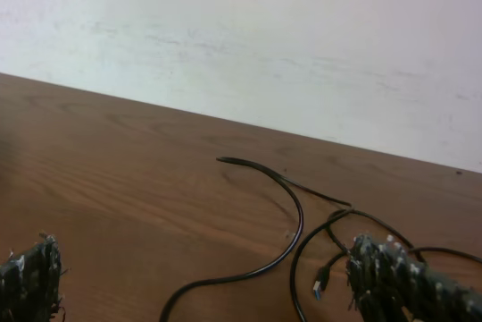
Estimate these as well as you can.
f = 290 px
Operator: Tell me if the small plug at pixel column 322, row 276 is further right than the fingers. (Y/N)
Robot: Y
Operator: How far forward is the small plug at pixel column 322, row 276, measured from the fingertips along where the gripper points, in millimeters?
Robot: Still 148 millimeters.
